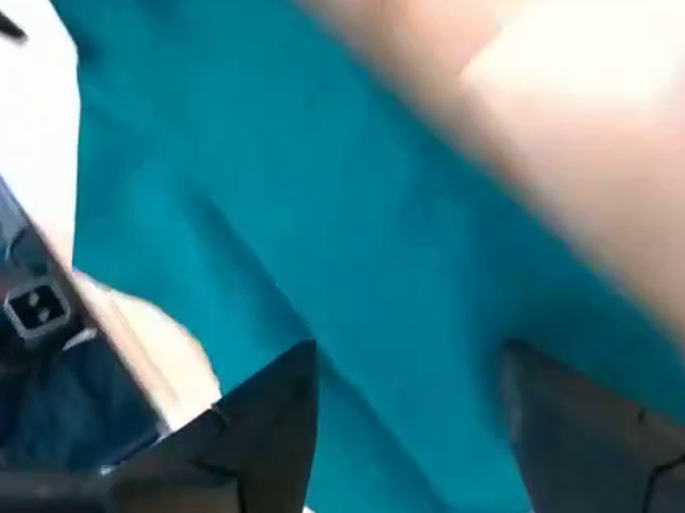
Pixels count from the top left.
The gap between the jaw tips and the cloth near (384, 279) is about 2.1 inches.
